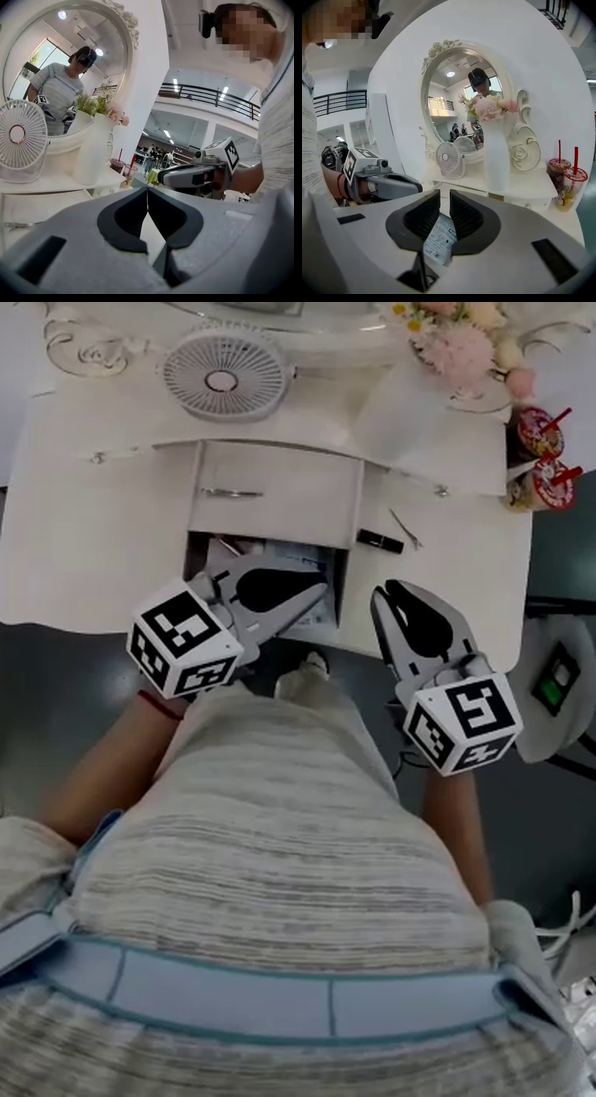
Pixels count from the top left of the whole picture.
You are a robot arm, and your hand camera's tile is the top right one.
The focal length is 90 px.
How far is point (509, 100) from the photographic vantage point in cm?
19.4

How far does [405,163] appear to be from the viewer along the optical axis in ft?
3.45

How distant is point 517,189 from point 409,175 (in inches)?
46.29

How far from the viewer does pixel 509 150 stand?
30.9 centimetres

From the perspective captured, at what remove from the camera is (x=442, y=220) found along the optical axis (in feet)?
0.77

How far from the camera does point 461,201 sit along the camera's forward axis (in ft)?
0.26

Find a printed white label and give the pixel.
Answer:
[439,239]

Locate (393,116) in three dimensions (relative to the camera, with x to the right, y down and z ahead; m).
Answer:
(-0.714, -0.403, 0.961)

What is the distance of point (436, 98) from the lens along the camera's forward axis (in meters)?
0.53

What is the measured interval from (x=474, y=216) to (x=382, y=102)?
4.995 ft

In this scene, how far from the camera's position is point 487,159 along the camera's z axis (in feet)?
0.92

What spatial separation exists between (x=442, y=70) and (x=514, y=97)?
17.48 inches

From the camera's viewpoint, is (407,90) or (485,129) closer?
(485,129)

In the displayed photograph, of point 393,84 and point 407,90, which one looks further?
point 393,84

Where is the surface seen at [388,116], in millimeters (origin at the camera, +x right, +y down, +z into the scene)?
(-874, -452, 1049)

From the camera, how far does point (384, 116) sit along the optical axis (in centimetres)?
101.1

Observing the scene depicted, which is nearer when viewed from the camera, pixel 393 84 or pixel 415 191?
pixel 415 191

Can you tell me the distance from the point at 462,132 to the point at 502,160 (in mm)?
303
